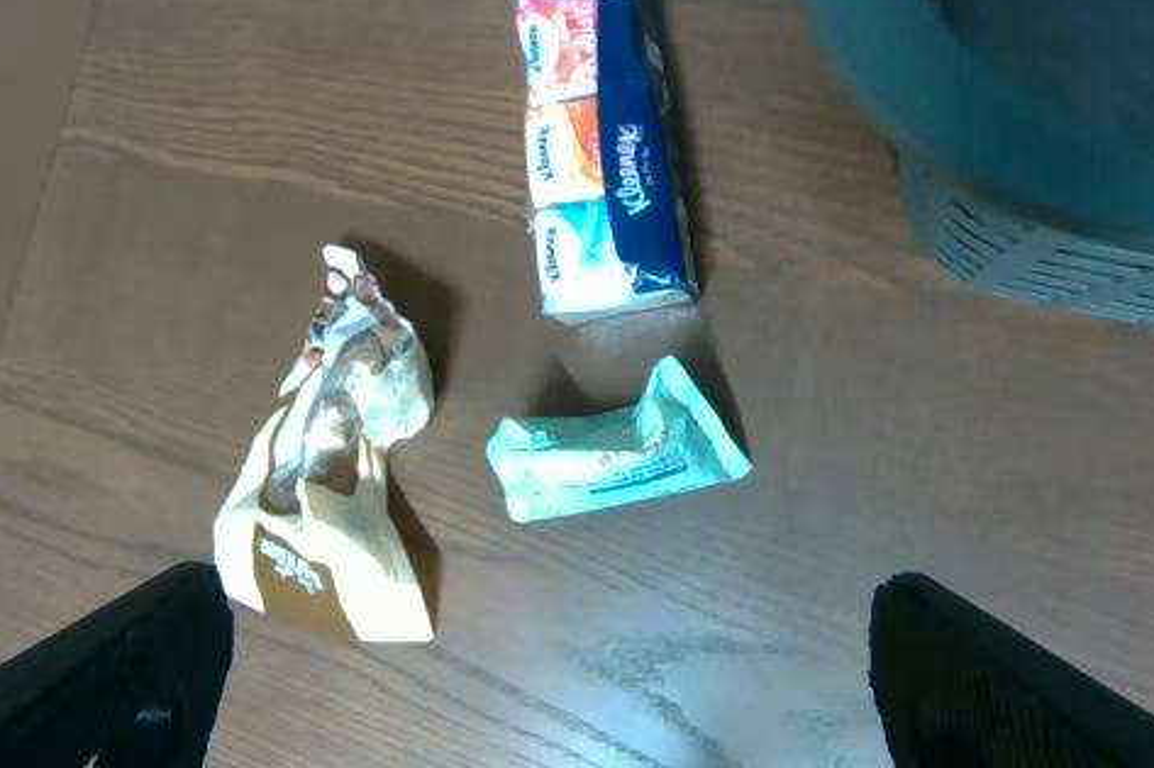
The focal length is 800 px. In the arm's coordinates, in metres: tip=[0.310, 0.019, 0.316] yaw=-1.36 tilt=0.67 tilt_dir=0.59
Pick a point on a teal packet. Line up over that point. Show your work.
Teal packet: pixel (655, 449)
Spot straight below the gripper: (727, 493)
Offset right in the image ≈ -0.029 m
Offset up in the image ≈ 0.022 m
Image right, in the arm's axes = (cos(yaw), sin(yaw)) = (cos(-1.36), sin(-1.36)) = (0.209, -0.978)
Image up, in the arm's axes = (-sin(yaw), cos(yaw)) = (0.978, 0.209)
Move = offset right * image right + offset up * image up = -0.029 * (0.209, -0.978) + 0.022 * (0.978, 0.209) = (0.015, 0.033) m
Target = tip + move = (0.310, 0.019) + (0.015, 0.033) = (0.325, 0.052) m
Length of the move = sqrt(0.015^2 + 0.033^2) = 0.036 m
Lined up before the move (within 0.02 m)? 0.036 >= 0.02, so no
